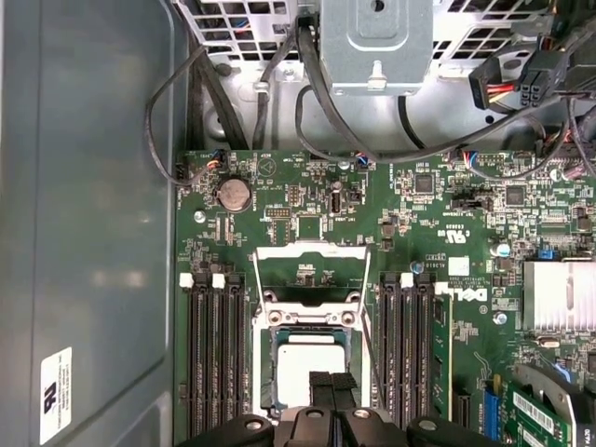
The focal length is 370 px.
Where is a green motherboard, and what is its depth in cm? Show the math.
Pixel: (439, 233)
Endpoints: (176, 297), (554, 301)
Apparent size = √((554 - 176)² + (301 - 297)²) = 378 px
True size ≈ 23.6 cm
Depth = focal length · true size / apparent size = 370 · 23.6 / 378 = 23.1 cm
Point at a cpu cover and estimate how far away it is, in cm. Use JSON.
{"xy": [309, 252], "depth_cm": 23.5}
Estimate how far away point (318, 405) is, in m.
0.12
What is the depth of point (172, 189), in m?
0.24
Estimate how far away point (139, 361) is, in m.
0.20
